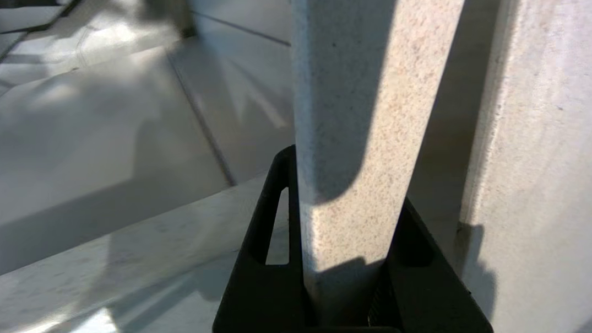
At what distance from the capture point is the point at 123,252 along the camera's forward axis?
0.130m

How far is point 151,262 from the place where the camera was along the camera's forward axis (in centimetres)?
12.2

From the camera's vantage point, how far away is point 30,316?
126mm

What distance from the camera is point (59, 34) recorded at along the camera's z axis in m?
0.625

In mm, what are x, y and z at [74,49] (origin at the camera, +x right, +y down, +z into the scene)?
(-401, -211, 642)

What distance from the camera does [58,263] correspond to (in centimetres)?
14.3

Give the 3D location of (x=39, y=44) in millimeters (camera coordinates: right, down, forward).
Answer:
(-451, -214, 623)

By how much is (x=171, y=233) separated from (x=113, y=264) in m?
0.022

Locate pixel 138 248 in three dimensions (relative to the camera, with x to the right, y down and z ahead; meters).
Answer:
(-0.058, 0.030, 0.130)

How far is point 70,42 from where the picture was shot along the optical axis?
2.082ft

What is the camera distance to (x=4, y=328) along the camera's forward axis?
0.123 m

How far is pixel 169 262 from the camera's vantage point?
0.120 metres

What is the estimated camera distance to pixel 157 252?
126mm
